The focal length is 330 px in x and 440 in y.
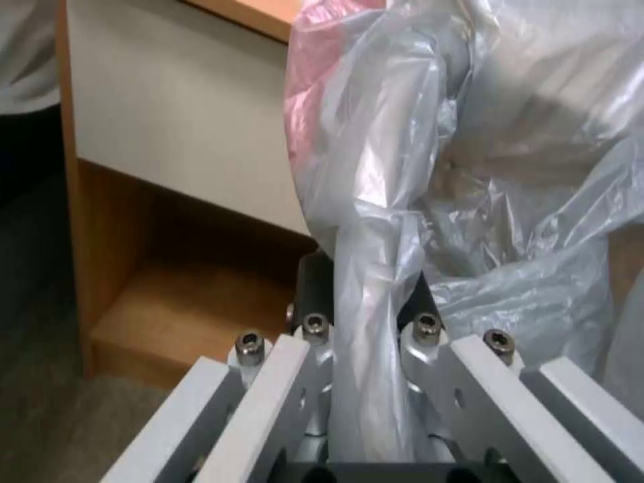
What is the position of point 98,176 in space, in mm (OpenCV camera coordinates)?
(-271, -59, 392)

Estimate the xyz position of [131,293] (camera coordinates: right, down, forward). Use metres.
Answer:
(-0.305, 0.063, 0.519)

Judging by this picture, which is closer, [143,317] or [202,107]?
[202,107]

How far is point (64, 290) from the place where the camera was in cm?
54.9

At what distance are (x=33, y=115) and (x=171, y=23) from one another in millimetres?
209

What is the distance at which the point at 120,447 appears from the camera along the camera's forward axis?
0.435 metres

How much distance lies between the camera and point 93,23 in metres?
0.292

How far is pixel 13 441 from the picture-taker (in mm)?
404

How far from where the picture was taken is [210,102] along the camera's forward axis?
1.039 ft

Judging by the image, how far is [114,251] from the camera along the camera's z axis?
47.2cm

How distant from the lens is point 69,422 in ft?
1.427

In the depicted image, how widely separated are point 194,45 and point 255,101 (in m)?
0.065

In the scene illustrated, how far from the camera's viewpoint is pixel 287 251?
0.721 metres

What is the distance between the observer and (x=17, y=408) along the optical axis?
427 millimetres

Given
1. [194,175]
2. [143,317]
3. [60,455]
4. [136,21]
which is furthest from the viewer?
[143,317]

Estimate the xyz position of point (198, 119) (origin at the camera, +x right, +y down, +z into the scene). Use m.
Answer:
(-0.123, -0.091, 0.323)

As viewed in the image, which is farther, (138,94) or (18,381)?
(18,381)

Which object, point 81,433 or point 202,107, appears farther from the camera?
point 81,433

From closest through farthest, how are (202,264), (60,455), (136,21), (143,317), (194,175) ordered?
(136,21)
(194,175)
(60,455)
(143,317)
(202,264)

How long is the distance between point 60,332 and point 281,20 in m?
0.507

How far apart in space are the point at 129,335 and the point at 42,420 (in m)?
0.126

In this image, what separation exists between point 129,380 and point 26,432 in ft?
0.392

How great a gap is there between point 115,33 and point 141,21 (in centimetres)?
2.8
